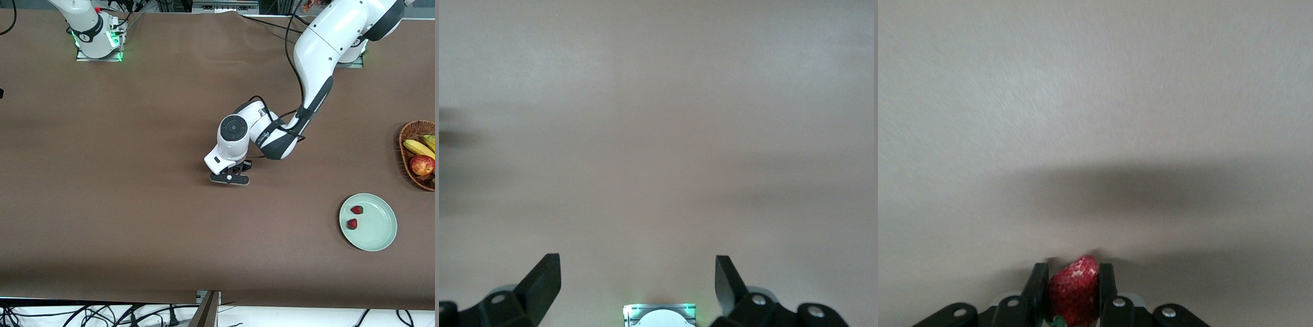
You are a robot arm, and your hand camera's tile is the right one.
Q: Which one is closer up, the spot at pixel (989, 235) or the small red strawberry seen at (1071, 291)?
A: the small red strawberry seen at (1071, 291)
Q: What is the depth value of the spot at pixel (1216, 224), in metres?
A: 0.162 metres
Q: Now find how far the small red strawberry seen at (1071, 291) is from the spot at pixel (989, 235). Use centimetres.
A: 5.9 centimetres
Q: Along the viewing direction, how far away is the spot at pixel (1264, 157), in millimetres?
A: 160 millimetres
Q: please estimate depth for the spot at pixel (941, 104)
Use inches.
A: 6.2 inches
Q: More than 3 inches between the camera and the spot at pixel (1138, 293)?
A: yes
